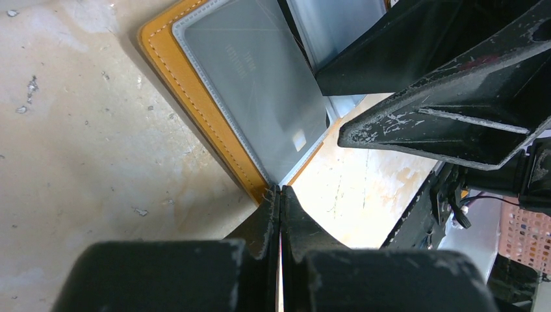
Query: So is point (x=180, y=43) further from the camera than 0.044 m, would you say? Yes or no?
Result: yes
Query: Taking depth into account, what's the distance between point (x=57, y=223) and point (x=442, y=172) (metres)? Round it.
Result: Best guess: 0.37 m.
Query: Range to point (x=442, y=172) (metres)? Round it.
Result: Point (x=442, y=172) sits about 0.34 m away.
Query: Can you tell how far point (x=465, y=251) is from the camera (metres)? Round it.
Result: Looks like 0.51 m.
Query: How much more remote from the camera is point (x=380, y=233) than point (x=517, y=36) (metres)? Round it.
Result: Something like 0.16 m.
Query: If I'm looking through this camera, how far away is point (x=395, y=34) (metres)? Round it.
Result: Roughly 0.14 m from the viewpoint.
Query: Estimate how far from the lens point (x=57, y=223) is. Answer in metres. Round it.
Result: Maybe 0.09 m.
